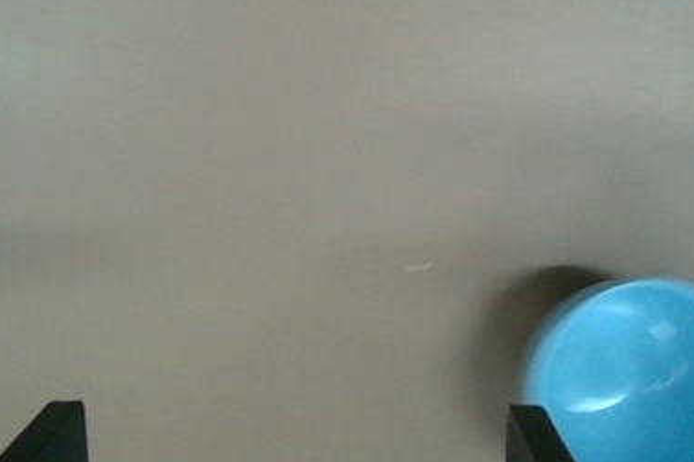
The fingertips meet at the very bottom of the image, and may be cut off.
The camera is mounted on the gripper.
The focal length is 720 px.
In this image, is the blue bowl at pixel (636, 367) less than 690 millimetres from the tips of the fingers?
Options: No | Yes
Yes

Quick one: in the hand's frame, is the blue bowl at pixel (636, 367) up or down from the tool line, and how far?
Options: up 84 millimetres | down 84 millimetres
down 84 millimetres

